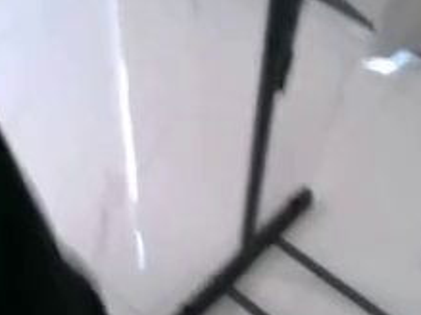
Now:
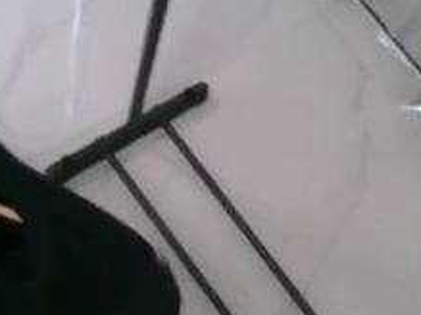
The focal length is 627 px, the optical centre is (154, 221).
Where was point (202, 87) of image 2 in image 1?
[305, 193]
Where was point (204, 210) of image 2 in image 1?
out of view
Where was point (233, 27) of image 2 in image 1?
[314, 125]
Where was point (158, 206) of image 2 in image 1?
out of view
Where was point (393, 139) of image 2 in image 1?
out of view
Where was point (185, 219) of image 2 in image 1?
out of view
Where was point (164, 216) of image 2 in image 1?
out of view
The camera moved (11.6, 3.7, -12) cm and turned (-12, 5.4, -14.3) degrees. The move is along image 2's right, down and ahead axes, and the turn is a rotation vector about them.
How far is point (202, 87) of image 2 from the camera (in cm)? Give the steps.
In image 1: (305, 193)
Lens distortion: small
With the camera's turn undone = (305, 193) rotated by (12, -5.4, 14.3) degrees = (266, 93)
Disparity in x = 266 − 202 = 64 px
Pixels from centre = 266 − 154 = 112 px
Depth = (focal length × move right − pixels from centre × move ahead) ÷ disparity = (627 × 11.6 − 112 × (-12)) ÷ 64 = (7273.2 − (-1344)) ÷ 64 = 8617.2 ÷ 64 = 134.6 cm
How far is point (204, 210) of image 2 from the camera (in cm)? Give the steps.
In image 1: out of view, so can't triangulate
Depth by eye ≈ 128.2 cm
